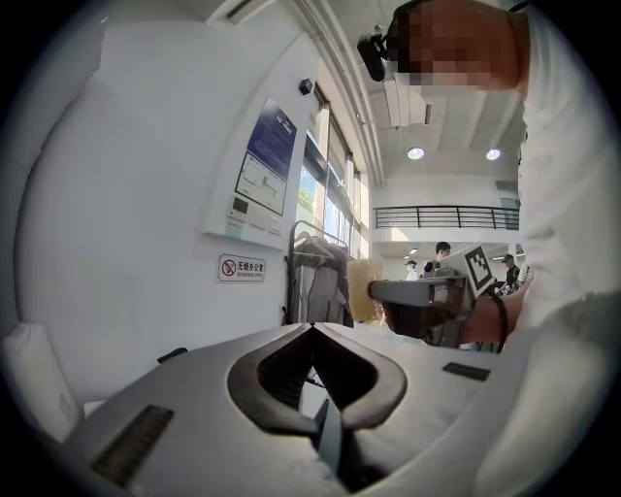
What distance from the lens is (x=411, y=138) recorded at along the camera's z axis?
331.8cm

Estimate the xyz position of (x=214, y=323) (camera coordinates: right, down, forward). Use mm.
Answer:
(-383, 296, 487)

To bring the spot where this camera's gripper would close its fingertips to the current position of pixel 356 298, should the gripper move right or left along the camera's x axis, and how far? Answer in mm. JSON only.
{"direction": "right", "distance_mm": 58}

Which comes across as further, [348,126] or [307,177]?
[348,126]

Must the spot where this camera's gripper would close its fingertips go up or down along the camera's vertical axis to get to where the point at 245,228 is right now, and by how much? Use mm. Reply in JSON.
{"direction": "up", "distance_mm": 144}

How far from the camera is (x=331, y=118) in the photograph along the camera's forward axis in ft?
8.40

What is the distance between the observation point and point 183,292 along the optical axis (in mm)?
396

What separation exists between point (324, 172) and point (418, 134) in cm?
411.6

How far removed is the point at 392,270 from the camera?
15.200ft

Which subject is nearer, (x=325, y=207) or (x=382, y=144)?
(x=325, y=207)

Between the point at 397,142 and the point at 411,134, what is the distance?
20.62 inches

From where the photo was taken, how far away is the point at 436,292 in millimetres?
150

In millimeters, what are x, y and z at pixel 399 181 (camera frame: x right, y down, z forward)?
(3131, -2439, 4407)

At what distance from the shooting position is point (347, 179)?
10.996 ft

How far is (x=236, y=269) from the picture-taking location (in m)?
0.59

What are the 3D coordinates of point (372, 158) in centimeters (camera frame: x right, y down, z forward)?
(184.7, -274.7, 377.3)

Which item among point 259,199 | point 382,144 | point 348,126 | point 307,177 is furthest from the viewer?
point 382,144

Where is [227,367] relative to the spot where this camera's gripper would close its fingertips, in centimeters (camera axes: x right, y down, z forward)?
(-4.0, -0.8, -6.7)

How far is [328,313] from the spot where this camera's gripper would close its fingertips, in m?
0.90

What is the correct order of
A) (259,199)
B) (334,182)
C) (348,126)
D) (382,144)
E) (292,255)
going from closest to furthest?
(259,199)
(292,255)
(334,182)
(348,126)
(382,144)

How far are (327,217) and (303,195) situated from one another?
0.66 metres

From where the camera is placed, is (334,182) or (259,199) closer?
(259,199)

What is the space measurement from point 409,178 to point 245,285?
5871 millimetres

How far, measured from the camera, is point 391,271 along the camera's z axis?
463.5 centimetres

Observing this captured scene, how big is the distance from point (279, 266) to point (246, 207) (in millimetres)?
370

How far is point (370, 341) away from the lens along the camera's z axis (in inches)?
2.80

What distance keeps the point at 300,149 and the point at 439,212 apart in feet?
16.36
